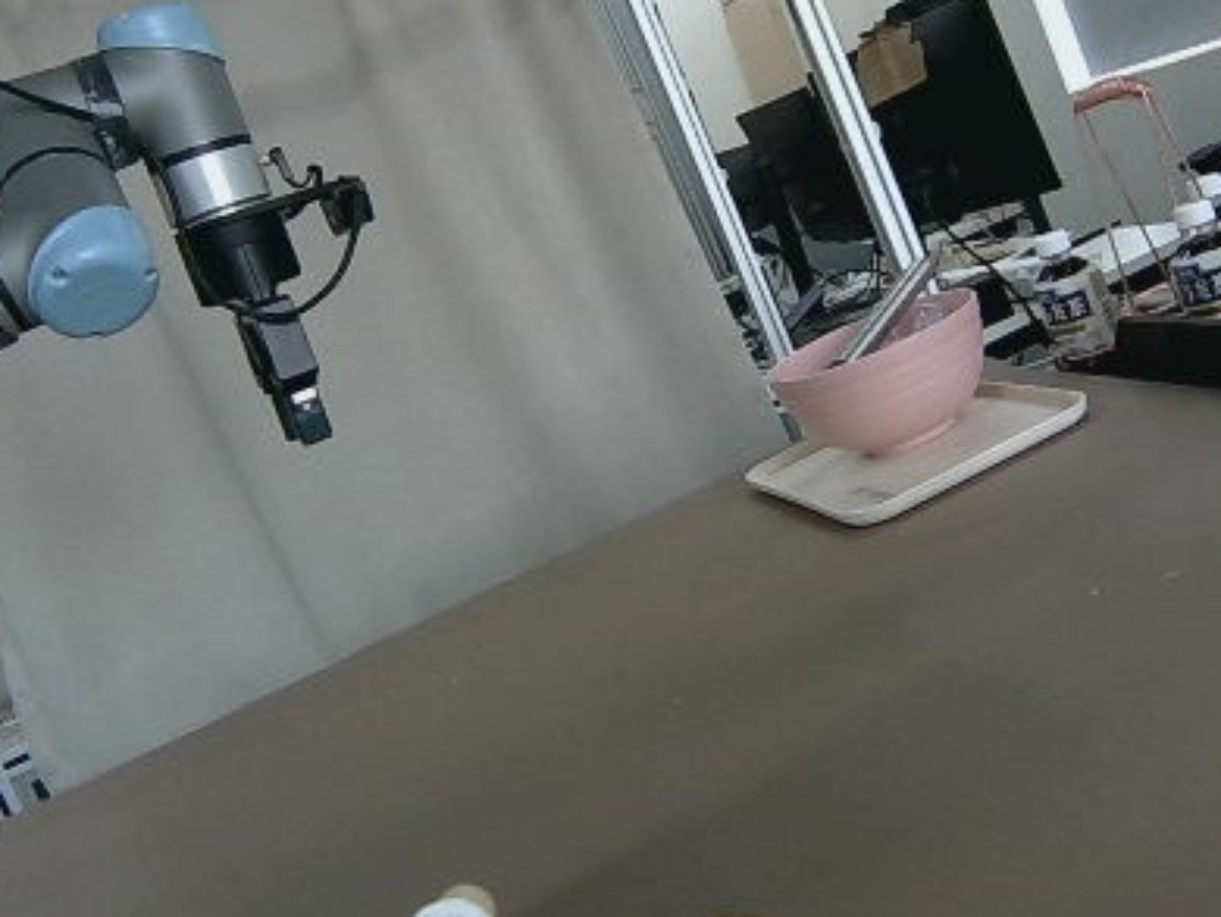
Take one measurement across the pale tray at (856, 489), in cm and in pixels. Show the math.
Actual span ~ 25.0 cm
Edge pixels: (786, 500), (1083, 402)
Span in the image = sqrt((1083 - 786)**2 + (500 - 402)**2) = 313 px
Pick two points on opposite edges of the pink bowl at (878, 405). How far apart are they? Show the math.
Actual span ~ 17.0 cm
Edge pixels: (792, 418), (980, 348)
Span in the image = sqrt((980 - 792)**2 + (418 - 348)**2) = 201 px
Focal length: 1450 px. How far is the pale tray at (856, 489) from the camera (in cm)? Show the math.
Distance from the camera = focal length * actual span / span in the image = 1450 * 25.0 / 313 = 115.8 cm
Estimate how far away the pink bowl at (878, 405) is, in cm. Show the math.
Distance from the camera = focal length * actual span / span in the image = 1450 * 17.0 / 201 = 122.6 cm
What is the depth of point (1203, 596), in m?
0.727
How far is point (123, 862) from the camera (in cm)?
101.8
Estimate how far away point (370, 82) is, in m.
1.969
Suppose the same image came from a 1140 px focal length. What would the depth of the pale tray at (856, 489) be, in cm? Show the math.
Distance from the camera = focal length * actual span / span in the image = 1140 * 25.0 / 313 = 91.1 cm
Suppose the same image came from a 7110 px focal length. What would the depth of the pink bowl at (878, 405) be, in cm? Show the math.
Distance from the camera = focal length * actual span / span in the image = 7110 * 17.0 / 201 = 601.3 cm
